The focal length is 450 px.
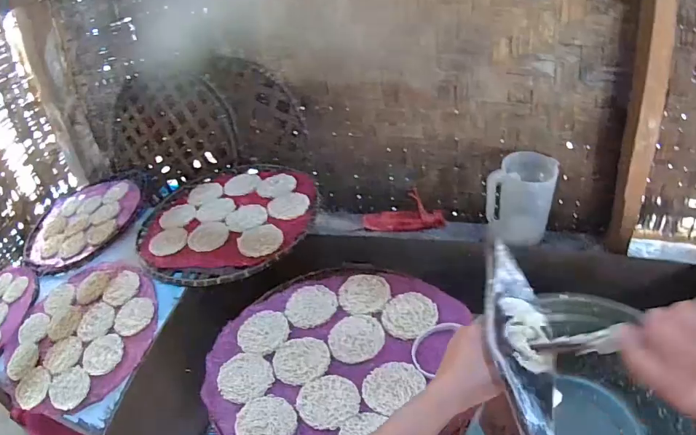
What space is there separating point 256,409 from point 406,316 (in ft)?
0.82

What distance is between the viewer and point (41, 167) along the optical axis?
44.55 inches

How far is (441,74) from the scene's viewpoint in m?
0.79

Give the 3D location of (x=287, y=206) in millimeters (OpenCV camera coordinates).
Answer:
(-117, -21, 852)

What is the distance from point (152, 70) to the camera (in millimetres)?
1005

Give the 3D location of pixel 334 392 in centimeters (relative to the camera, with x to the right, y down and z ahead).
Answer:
(-2.2, 22.5, 54.9)

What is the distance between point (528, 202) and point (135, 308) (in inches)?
29.70

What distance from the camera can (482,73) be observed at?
0.77m

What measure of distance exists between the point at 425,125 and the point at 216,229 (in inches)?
17.89

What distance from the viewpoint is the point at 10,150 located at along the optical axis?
3.309 ft

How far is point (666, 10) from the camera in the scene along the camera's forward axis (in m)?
0.50

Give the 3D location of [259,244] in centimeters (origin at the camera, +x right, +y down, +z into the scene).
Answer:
(-15.4, 4.5, 76.5)

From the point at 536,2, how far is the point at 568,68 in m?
0.14

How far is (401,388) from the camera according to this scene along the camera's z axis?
53.8 centimetres

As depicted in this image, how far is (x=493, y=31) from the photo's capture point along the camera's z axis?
70.7cm

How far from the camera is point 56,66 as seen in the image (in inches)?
40.68

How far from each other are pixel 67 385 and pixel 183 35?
762 millimetres
